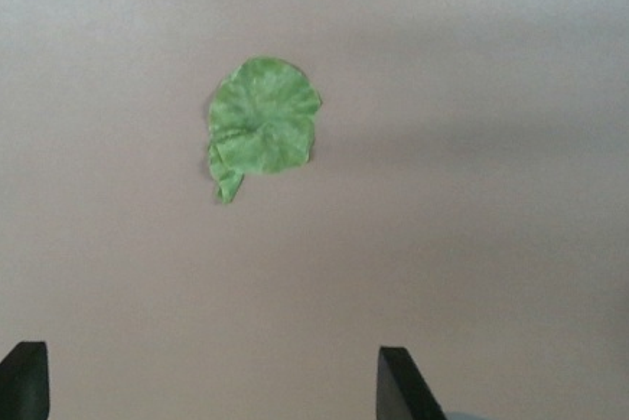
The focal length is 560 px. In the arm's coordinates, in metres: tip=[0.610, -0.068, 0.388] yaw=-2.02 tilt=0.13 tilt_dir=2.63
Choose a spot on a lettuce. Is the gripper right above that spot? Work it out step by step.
Lettuce: pixel (261, 126)
Spot straight below the gripper: (242, 139)
Offset right in the picture ~ 0.019 m
Offset up in the picture ~ 0.011 m
Picture right, in the arm's axes = (cos(yaw), sin(yaw)) = (cos(-2.02), sin(-2.02)) = (-0.434, -0.901)
Picture up, in the arm's axes = (-sin(yaw), cos(yaw)) = (0.901, -0.434)
Move = offset right * picture right + offset up * picture up = 0.019 * (-0.434, -0.901) + 0.011 * (0.901, -0.434) = (0.002, -0.022) m
New position = tip + move = (0.610, -0.068) + (0.002, -0.022) = (0.612, -0.090) m
Distance to move = sqrt(0.002**2 + (-0.022)**2) = 0.022 m
Lined up (within 0.02 m)? 0.022 >= 0.02, so no
